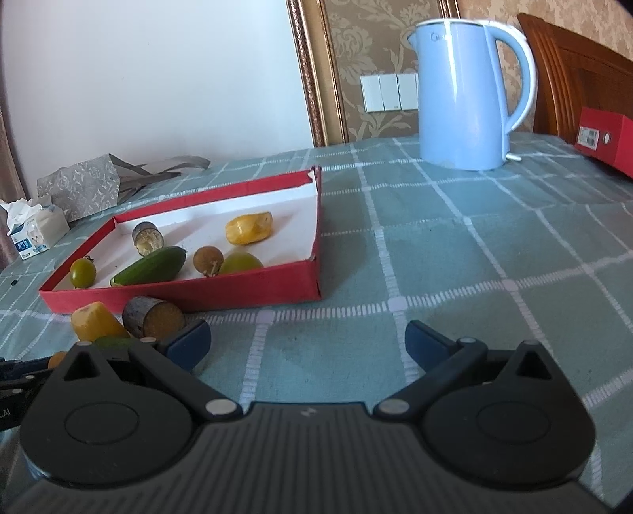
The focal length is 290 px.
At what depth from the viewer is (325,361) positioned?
6.36 inches

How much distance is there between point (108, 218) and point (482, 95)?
27.55 inches

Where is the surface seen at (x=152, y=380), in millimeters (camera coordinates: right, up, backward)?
(-42, -35, -67)

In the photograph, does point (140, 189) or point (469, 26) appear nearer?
point (469, 26)

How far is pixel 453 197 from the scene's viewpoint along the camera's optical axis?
0.308 metres

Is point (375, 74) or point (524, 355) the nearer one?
point (524, 355)

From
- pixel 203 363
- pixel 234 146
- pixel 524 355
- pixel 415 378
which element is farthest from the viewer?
pixel 234 146

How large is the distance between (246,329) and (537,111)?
2.912 ft

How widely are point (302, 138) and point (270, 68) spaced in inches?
8.35

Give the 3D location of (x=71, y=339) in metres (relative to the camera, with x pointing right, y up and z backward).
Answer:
(-0.225, -0.086, -0.205)

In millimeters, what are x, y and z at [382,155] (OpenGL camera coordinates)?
(131, 165, -483)

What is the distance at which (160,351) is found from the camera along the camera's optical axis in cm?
8.9

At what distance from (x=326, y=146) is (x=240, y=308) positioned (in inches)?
19.00

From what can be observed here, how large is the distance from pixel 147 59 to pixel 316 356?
90.7 cm

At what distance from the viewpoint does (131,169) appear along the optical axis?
57.3 centimetres

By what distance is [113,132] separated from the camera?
2.442ft

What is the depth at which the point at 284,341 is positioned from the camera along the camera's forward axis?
0.593 feet

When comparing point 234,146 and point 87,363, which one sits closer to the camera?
point 87,363

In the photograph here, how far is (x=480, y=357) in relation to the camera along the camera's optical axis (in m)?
0.069

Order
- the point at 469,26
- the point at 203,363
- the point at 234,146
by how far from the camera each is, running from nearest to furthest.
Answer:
1. the point at 203,363
2. the point at 469,26
3. the point at 234,146

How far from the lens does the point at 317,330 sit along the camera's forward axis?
0.184 meters

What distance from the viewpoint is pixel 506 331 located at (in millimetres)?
146

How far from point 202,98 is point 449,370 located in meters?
0.848
